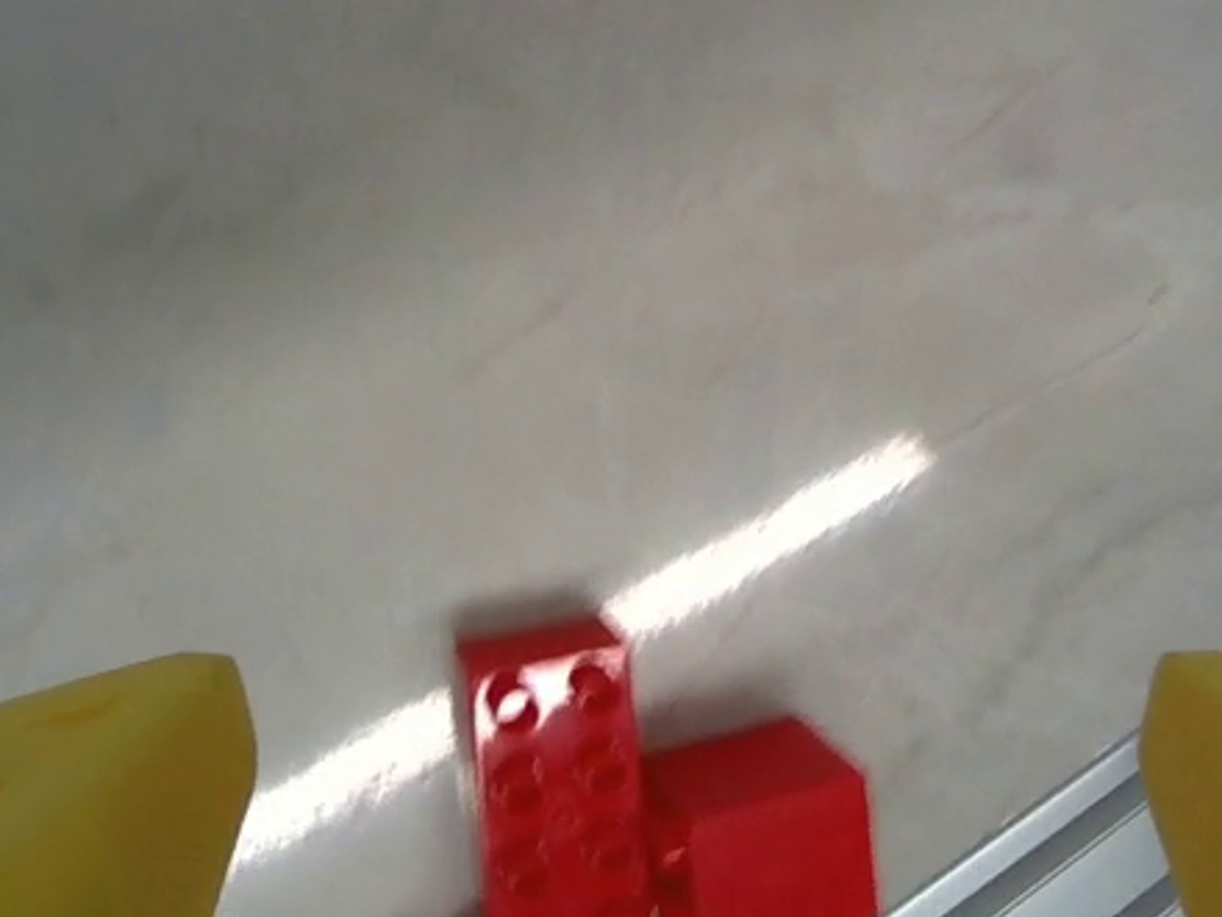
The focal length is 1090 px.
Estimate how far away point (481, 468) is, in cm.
22.0
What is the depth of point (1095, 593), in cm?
27.2
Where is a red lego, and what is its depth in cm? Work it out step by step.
Location: (762, 810)
Opposite edges: (653, 849), (871, 830)
Size in the image = sqrt((871 - 653)^2 + (849 - 830)^2) = 219 px
Actual size: about 4.4 cm
Depth = focal length * actual size / size in the image = 1090 * 4.4 / 219 = 21.9 cm
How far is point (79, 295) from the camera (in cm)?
19.6
